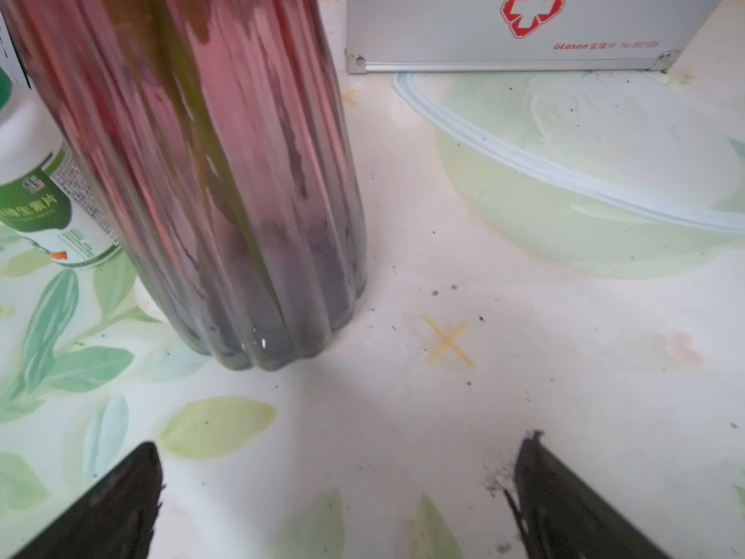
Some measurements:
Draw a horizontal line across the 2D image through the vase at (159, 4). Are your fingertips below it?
Yes
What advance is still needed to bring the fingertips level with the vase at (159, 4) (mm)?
31 millimeters
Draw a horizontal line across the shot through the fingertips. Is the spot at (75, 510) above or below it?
Below
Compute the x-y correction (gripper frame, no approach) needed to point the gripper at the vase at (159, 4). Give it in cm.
Left by 4.0 centimeters, up by 9.6 centimeters
